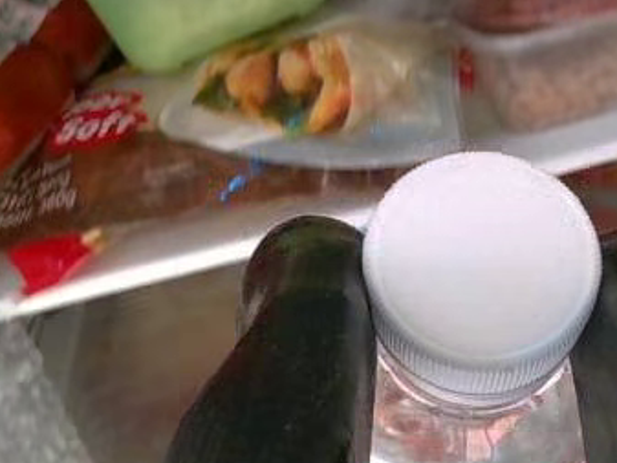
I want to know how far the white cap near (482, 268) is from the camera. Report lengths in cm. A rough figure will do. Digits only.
9

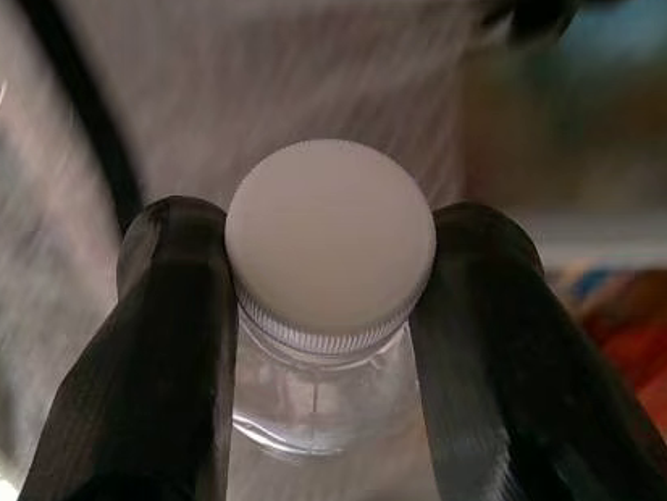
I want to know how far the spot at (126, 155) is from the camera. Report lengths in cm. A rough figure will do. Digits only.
17

